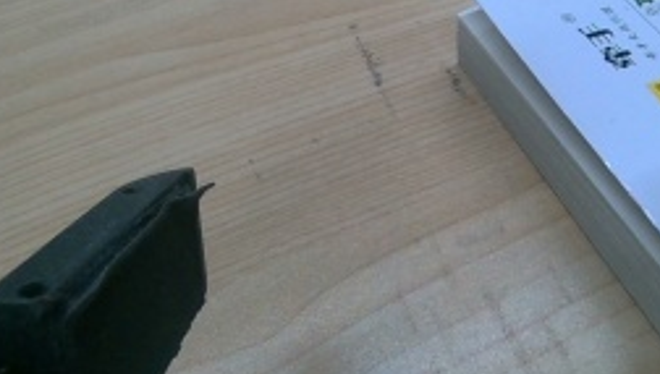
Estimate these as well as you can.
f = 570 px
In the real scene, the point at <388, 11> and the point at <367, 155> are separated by 0.058 metres, point to point.
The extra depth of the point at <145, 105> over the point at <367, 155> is 0.027 metres.
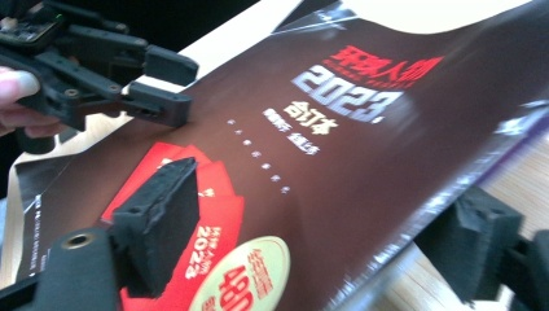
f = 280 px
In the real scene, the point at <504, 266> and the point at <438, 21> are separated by 0.247 metres, point to point.
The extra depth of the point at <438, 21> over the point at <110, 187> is 0.064 metres.
